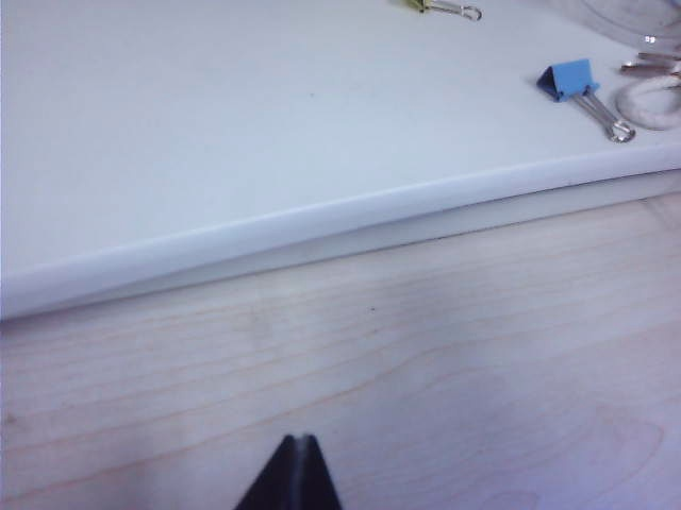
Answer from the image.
Q: Which of these is closer to the viewer: the spot at (126, 198) or the spot at (338, 72)?
A: spot at (126, 198)
Q: Give me the depth of the spot at (138, 328). Report lengths in centimetres. Just the number.
A: 18.6
Q: Is the camera closer to the spot at (395, 206) than to the spot at (391, 244)?
A: yes
Q: Depth reading at the spot at (89, 72)? Report lengths in centimetres. Just the number.
A: 18.6
Q: What is the depth value of the spot at (259, 396)? Report lengths in centimetres. Just the number.
A: 17.8
